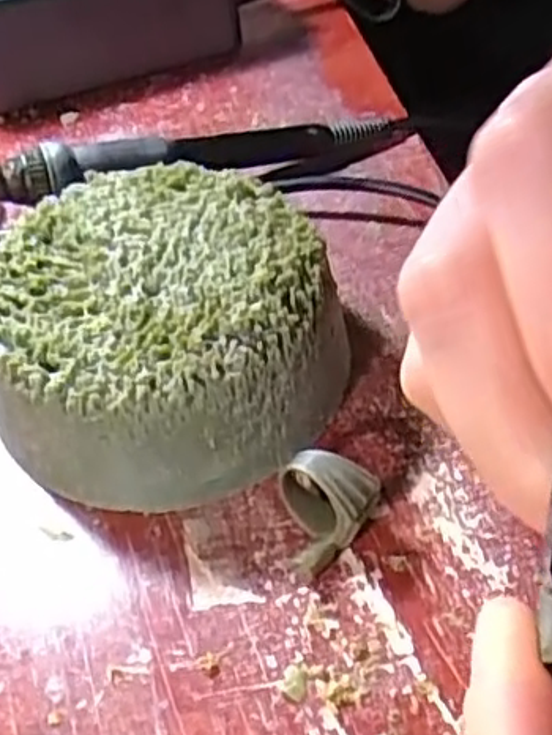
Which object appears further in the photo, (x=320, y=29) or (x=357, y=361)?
(x=320, y=29)

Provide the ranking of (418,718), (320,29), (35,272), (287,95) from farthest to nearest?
1. (320,29)
2. (287,95)
3. (35,272)
4. (418,718)

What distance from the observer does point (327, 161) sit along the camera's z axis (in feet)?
1.185

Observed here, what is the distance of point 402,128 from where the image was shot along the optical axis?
1.225 ft

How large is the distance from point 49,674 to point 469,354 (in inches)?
6.07

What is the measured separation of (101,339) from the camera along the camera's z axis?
242mm

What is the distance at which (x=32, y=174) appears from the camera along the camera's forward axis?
31.7 cm

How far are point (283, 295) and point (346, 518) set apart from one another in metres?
0.064

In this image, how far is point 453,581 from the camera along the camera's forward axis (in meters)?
0.228

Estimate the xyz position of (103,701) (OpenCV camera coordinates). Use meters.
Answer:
(-0.042, 0.081, 0.214)

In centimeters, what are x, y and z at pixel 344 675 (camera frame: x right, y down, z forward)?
(1.7, 7.5, 21.2)

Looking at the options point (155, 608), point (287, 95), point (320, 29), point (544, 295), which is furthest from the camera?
point (320, 29)

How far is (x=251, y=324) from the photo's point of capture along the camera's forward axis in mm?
240

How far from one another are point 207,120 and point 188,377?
0.657ft

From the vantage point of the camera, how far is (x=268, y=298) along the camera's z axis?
245 millimetres

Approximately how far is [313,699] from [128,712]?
0.146 ft

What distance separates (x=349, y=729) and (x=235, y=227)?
144 mm

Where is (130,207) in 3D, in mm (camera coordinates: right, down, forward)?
(-43, -48, 275)

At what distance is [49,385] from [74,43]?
0.230 m

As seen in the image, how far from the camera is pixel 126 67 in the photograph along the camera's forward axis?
44.0 cm

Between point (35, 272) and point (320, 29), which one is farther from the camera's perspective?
point (320, 29)

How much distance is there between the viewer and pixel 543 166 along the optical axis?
10.1 centimetres
